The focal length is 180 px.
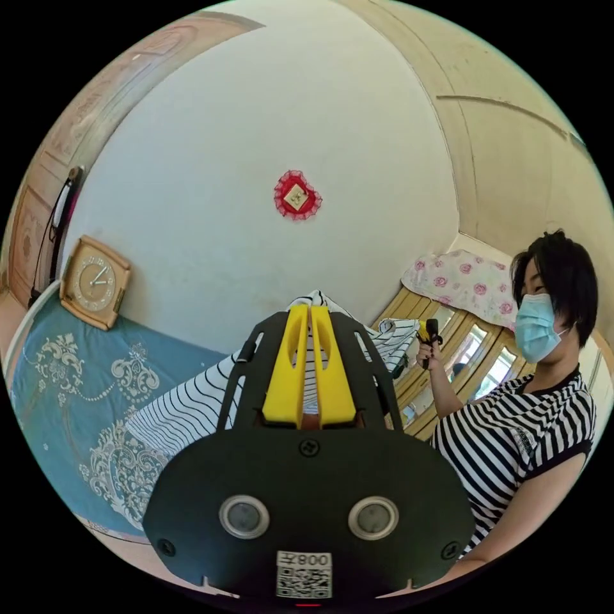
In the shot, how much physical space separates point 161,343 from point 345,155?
183.1 centimetres

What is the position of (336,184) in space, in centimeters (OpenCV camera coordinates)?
(18.7, -92.2, 109.9)

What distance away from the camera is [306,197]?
1.07 meters

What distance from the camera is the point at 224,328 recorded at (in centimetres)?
128.6

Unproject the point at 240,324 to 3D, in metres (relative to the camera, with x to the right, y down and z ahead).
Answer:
(-0.552, 0.096, 1.337)

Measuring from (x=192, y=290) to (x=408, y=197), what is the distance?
6.838 ft

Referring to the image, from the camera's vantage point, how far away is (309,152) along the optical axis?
883 mm

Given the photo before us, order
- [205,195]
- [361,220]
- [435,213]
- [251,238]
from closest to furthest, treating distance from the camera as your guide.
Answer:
[205,195] → [251,238] → [361,220] → [435,213]

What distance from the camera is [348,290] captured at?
1747 millimetres

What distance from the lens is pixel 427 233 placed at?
1902mm

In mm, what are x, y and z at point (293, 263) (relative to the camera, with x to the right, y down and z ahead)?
(-132, -360, 1302)

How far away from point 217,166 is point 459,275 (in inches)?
95.73

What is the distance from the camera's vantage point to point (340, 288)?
1.67 metres

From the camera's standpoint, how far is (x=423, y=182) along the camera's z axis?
141.8 centimetres

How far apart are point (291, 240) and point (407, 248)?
1.44m

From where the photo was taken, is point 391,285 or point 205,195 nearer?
point 205,195

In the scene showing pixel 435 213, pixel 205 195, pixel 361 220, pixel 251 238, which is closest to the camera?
pixel 205 195

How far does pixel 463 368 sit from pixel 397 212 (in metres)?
1.73

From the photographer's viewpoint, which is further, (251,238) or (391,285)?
(391,285)

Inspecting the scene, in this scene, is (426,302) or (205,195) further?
(426,302)

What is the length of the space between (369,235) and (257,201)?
102.0cm

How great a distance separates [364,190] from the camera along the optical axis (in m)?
1.22

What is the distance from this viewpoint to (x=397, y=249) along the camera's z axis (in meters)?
1.78
